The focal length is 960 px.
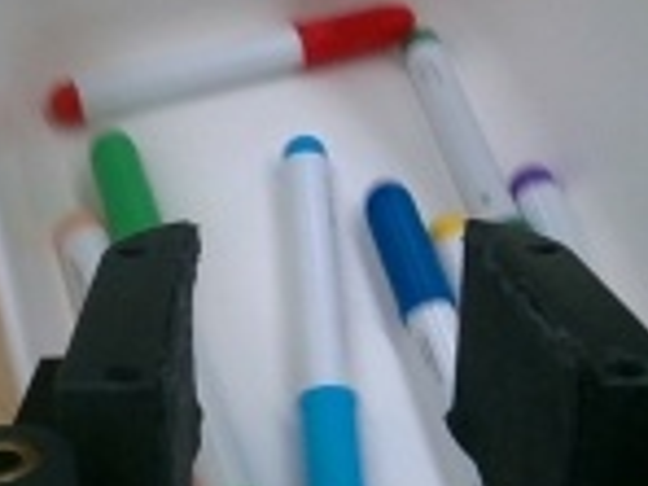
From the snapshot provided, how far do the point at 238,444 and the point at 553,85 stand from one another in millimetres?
154

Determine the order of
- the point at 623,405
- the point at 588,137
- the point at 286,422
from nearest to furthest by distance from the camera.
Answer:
the point at 623,405 < the point at 286,422 < the point at 588,137

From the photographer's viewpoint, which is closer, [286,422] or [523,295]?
[523,295]

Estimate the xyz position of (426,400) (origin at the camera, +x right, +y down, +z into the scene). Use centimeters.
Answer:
(3.0, 4.7, 28.6)

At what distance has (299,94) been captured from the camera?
1.113 feet

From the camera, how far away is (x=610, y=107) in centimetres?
29.2

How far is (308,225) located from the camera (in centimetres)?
30.2

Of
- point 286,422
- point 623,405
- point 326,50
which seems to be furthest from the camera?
point 326,50

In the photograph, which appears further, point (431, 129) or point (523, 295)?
point (431, 129)

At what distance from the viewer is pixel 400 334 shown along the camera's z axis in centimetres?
29.6

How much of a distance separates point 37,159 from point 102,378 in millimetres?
243

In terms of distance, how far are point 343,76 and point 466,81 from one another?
0.04 m

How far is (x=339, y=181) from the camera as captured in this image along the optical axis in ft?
1.06

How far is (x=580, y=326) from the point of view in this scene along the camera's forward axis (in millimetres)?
79

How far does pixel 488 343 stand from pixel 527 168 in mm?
238

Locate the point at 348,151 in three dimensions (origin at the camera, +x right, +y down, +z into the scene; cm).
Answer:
(0.8, -3.2, 33.0)

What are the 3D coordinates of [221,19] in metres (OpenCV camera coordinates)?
(-0.037, -0.079, 0.333)

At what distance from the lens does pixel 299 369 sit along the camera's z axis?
0.29 metres

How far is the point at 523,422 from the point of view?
0.08 meters

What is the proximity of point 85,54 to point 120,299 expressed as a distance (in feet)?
0.82

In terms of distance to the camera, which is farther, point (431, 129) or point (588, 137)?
point (431, 129)

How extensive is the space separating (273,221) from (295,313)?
3.4 centimetres

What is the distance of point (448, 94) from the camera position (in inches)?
13.08
